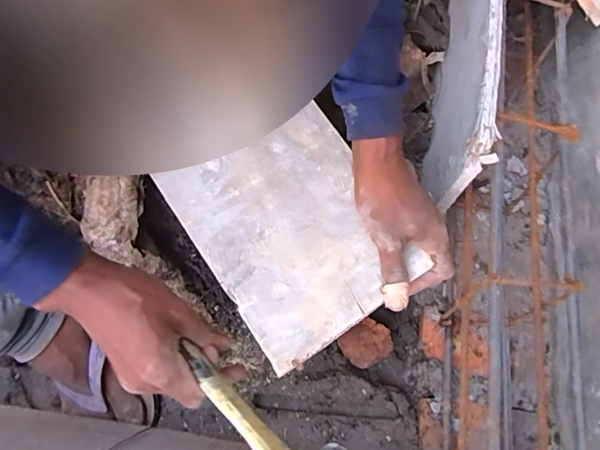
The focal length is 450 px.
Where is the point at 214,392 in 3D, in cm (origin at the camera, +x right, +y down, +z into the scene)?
(-6.7, 13.3, 36.3)

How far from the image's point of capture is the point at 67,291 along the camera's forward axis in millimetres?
348

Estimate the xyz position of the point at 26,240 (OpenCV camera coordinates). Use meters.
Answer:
(-0.193, 0.011, 0.330)

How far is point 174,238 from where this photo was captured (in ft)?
1.876

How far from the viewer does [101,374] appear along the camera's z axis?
541 millimetres

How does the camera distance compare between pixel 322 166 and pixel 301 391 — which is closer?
pixel 322 166

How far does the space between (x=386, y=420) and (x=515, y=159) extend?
400 mm

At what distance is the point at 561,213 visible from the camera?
0.565 m

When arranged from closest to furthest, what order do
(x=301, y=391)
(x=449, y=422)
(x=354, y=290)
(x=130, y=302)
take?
(x=130, y=302) → (x=354, y=290) → (x=449, y=422) → (x=301, y=391)

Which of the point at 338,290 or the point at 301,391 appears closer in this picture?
the point at 338,290

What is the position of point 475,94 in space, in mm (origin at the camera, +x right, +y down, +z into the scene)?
(178, -132, 443)

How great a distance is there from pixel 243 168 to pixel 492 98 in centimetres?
25.1

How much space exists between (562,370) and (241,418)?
0.378 metres

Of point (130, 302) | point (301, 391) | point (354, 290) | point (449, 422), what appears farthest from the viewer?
point (301, 391)

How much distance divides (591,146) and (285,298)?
1.296 ft

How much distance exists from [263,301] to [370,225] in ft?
0.400

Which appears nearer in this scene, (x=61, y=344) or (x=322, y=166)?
(x=322, y=166)

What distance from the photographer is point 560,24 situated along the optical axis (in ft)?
1.613

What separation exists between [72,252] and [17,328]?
0.208 m

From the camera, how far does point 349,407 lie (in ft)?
1.847

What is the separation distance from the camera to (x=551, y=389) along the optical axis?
507 mm

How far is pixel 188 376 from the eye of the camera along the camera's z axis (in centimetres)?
36.2

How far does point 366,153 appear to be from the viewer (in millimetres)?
381
